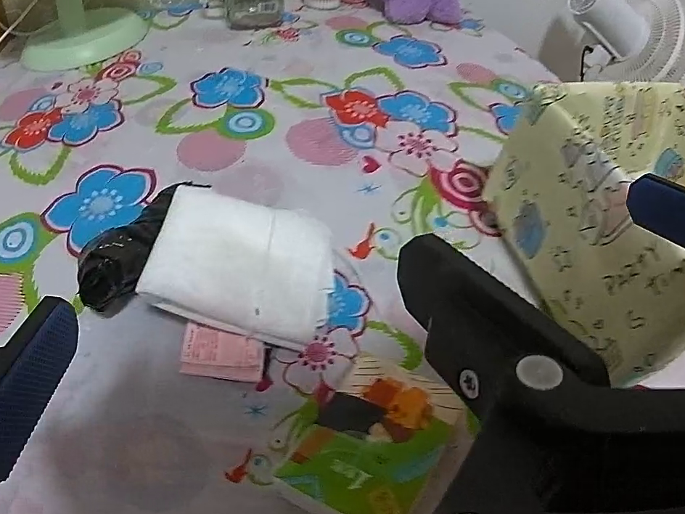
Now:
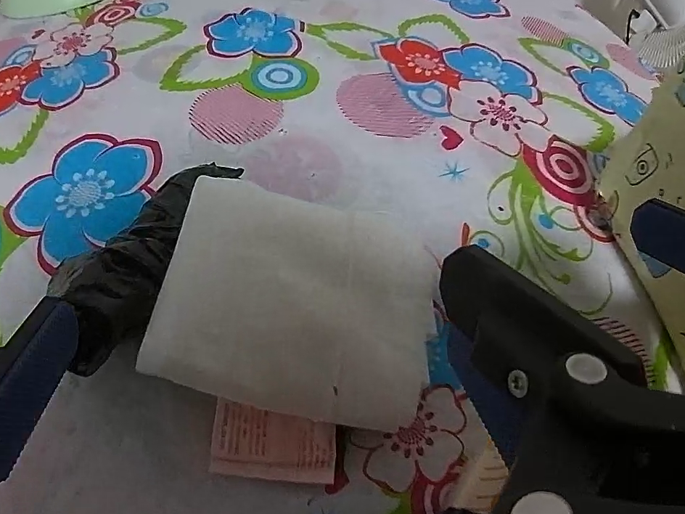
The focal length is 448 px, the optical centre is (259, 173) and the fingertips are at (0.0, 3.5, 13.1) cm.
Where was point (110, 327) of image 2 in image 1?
[120, 270]
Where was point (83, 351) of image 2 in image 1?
[102, 284]
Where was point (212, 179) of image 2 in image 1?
[187, 188]
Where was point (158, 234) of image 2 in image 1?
[150, 220]
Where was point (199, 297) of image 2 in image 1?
[175, 259]
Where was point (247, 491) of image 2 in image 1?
[202, 387]
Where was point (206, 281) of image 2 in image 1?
[180, 249]
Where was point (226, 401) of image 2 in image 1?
[192, 325]
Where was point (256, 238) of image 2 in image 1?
[215, 223]
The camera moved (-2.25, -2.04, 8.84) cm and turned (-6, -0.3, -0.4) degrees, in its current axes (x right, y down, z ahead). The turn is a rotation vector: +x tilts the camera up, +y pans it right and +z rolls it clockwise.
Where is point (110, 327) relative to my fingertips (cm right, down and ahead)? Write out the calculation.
In image 1: (120, 270)
Lens distortion: large, but it has little effect on this depth
With the camera's turn undone = (120, 270) rotated by (6, 0.3, 0.4) degrees = (124, 221)
Disparity in y = 221 - 327 = -106 px
Pixels from centre = 221 - 173 = 48 px
Depth = (focal length * move down - pixels from centre * move ahead) / disparity = (448 * (-2.04) - 48 * 8.84) / (-106) = (-913.92 - 424.32) / (-106) = -1338.24 / (-106) = 12.6 cm
Right of the camera: about -4.5 cm
Down from the camera: about 4.7 cm
Offset = (right, down, depth) - fingertips = (-4.5, 4.7, 12.6) - (0.0, 3.5, 13.1) = (-4.5, 1.2, -0.5) cm
Between the fingers? maybe
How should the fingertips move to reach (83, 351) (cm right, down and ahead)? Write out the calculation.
In image 1: (102, 284)
Lens distortion: large, but it has little effect on this depth
With the camera's turn undone = (102, 284) rotated by (6, 0.3, 0.4) degrees = (107, 234)
Disparity in y = 234 - 351 = -117 px
Pixels from centre = 234 - 173 = 61 px
Depth = (focal length * move down - pixels from centre * move ahead) / disparity = (448 * (-2.04) - 61 * 8.84) / (-117) = (-913.92 - 539.24) / (-117) = -1453.16 / (-117) = 12.4 cm
Right of the camera: about -5.5 cm
Down from the camera: about 5.5 cm
Offset = (right, down, depth) - fingertips = (-5.5, 5.5, 12.4) - (0.0, 3.5, 13.1) = (-5.5, 2.0, -0.7) cm
Between the fingers? no
